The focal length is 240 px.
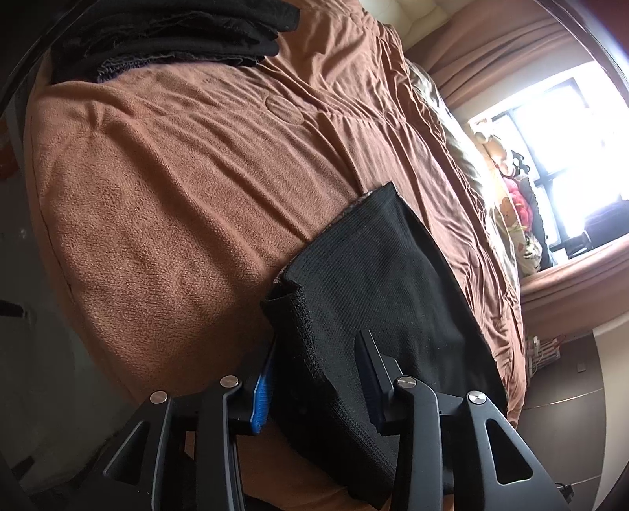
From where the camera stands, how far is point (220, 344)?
0.12 m

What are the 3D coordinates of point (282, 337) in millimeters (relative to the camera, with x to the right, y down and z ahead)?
(-15, 30, 107)

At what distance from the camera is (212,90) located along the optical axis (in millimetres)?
177

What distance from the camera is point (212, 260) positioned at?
0.434ft

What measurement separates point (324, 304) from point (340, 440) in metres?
0.09

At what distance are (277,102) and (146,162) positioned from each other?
18.9 cm

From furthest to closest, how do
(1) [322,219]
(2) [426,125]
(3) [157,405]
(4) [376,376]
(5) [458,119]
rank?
(5) [458,119] > (2) [426,125] > (1) [322,219] > (4) [376,376] > (3) [157,405]

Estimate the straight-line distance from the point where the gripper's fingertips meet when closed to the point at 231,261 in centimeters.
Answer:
6.5

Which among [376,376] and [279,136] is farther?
[279,136]

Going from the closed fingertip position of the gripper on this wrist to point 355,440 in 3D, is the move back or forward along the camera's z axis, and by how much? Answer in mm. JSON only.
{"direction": "back", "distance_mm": 29}

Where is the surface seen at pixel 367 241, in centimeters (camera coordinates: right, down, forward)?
(5.1, -2.9, 22.9)

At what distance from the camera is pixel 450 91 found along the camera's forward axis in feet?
3.29

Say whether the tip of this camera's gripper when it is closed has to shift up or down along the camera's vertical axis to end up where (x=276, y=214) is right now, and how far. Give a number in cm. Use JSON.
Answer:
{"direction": "up", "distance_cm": 7.8}

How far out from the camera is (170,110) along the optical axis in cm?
13.9

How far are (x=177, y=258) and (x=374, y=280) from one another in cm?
16.3

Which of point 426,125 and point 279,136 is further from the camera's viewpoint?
point 426,125

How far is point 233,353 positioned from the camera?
12.4 centimetres

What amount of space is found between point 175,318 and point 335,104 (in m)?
0.39

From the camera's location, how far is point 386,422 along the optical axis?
6.2 cm

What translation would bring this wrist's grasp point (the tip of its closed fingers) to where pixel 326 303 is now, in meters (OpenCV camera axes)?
(0.008, -0.012, 0.040)

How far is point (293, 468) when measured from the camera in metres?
0.12

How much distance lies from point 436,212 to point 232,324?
0.48m

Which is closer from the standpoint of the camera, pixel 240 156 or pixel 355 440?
pixel 355 440

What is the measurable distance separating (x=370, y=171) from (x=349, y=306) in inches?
8.45

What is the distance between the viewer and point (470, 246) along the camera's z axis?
52.4 centimetres

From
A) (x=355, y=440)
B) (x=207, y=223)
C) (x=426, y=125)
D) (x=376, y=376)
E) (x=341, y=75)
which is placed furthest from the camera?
(x=426, y=125)

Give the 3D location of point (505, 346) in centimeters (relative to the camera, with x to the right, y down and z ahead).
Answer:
(58.3, 22.8, 54.1)
